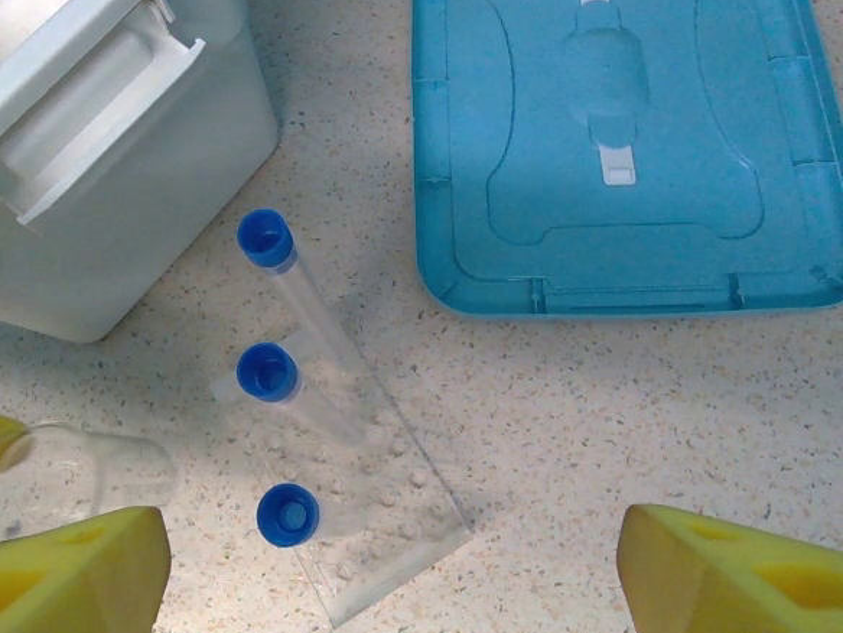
(1) Would taping a card over the right half of the image leave the lid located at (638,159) mostly uncovered?
Solution: no
(2) From the camera's perspective, should a hand pushing the lid sideways away from the gripper start on its left or right side?
Solution: left
(3) Pulling the white bin located at (97,117) toward the side edge of the photo it's farthest from: right or left?
Solution: right
